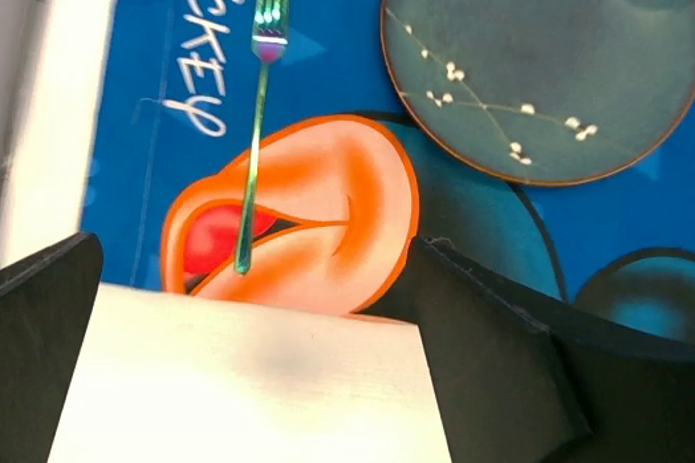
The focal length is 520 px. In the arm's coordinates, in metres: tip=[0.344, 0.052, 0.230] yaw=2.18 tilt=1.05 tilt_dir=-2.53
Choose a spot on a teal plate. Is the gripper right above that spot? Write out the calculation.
Teal plate: at (541, 13)
Spot straight below the gripper: (270, 261)
Error right in the picture ≈ 0.192 m
Error up in the picture ≈ 0.172 m
Picture right, in the arm's axes = (cos(yaw), sin(yaw)) = (cos(2.18), sin(2.18)) = (-0.572, 0.820)
Picture up, in the arm's axes = (-sin(yaw), cos(yaw)) = (-0.820, -0.572)
Move = error right * picture right + error up * picture up = 0.192 * (-0.572, 0.820) + 0.172 * (-0.820, -0.572) = (-0.251, 0.059) m
Goal = tip + move = (0.344, 0.052) + (-0.251, 0.059) = (0.093, 0.111) m
Length of the move = sqrt((-0.251)^2 + 0.059^2) = 0.258 m
Lined up (within 0.02 m)? 0.258 >= 0.02, so no
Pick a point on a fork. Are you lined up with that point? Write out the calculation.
Fork: at (271, 24)
Spot straight below the gripper: (270, 261)
Error right in the picture ≈ 0.001 m
Error up in the picture ≈ 0.169 m
Picture right, in the arm's axes = (cos(yaw), sin(yaw)) = (cos(2.18), sin(2.18)) = (-0.572, 0.820)
Picture up, in the arm's axes = (-sin(yaw), cos(yaw)) = (-0.820, -0.572)
Move = error right * picture right + error up * picture up = 0.001 * (-0.572, 0.820) + 0.169 * (-0.820, -0.572) = (-0.139, -0.096) m
Goal = tip + move = (0.344, 0.052) + (-0.139, -0.096) = (0.205, -0.044) m
Length of the move = sqrt((-0.139)^2 + (-0.096)^2) = 0.169 m
Lined up (within 0.02 m)? 0.169 >= 0.02, so no
